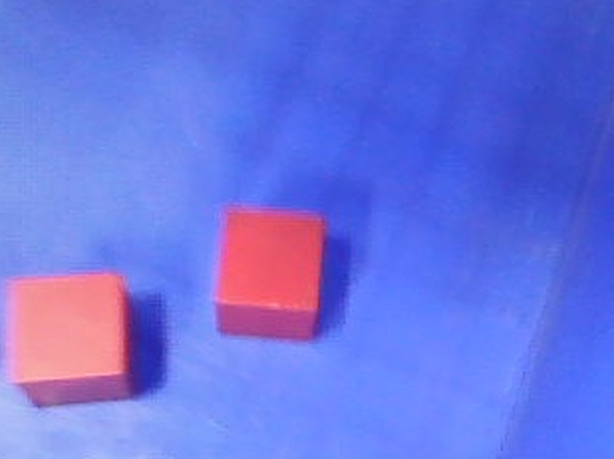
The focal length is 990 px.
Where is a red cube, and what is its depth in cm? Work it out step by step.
Pixel: (66, 318)
Opposite edges: (65, 276), (73, 401)
Span in pixels = sqrt((73 - 65)^2 + (401 - 276)^2) = 125 px
Actual span: about 4.4 cm
Distance = focal length * actual span / span in pixels = 990 * 4.4 / 125 = 34.8 cm
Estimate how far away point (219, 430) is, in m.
0.360
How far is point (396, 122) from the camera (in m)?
0.421
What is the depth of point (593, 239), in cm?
37.4
